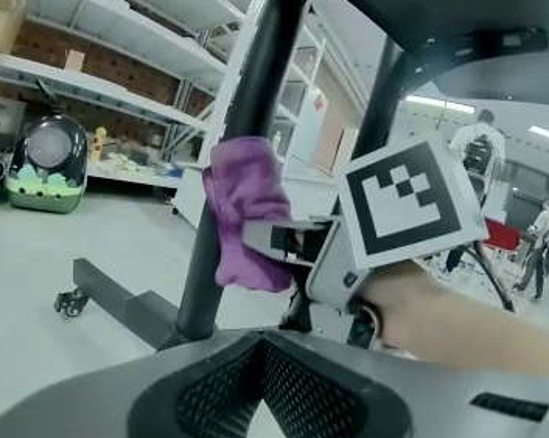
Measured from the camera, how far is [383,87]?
32.5 cm

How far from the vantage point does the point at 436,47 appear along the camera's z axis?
255mm

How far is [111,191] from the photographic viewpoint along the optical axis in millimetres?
1347

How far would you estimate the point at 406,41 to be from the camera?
0.895 ft

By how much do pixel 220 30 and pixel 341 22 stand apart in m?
2.070

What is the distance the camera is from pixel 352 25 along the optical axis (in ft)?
8.865

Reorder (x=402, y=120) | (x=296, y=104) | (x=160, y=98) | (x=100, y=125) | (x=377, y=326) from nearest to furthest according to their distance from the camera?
(x=377, y=326)
(x=100, y=125)
(x=160, y=98)
(x=296, y=104)
(x=402, y=120)

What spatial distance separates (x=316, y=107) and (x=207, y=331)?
270.4 centimetres

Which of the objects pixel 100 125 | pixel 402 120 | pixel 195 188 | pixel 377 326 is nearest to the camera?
pixel 377 326

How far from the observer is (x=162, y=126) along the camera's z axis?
1822mm

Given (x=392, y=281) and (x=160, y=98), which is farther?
(x=160, y=98)

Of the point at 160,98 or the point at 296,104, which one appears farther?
the point at 296,104

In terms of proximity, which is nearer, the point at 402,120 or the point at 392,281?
the point at 392,281

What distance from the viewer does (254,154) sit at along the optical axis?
22.5 centimetres

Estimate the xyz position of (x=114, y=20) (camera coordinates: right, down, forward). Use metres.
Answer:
(-0.867, -1.117, 0.896)

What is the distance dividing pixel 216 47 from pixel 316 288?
97.39 inches

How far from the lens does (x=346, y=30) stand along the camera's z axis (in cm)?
283.9

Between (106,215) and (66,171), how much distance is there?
0.294 metres

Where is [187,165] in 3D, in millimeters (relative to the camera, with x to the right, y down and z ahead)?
(-479, -299, 1227)

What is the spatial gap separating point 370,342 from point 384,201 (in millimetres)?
99

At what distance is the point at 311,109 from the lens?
2.455 meters

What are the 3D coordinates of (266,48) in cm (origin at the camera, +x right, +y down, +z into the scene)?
(-0.6, -18.1, 21.8)

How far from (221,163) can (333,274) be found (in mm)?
156
